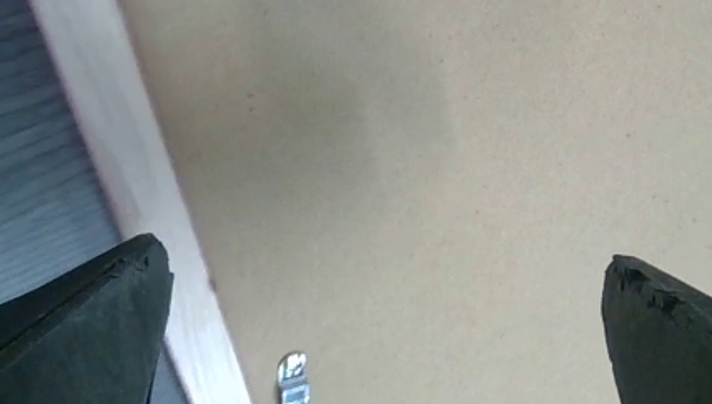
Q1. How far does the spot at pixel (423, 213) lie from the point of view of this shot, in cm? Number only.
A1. 21.3

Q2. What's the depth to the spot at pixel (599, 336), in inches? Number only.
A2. 11.1

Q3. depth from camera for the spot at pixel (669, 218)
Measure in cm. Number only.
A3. 27.2

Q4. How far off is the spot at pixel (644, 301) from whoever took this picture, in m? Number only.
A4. 0.123

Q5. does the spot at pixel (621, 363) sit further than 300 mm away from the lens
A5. no

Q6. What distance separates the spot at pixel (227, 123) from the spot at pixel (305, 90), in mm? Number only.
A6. 21

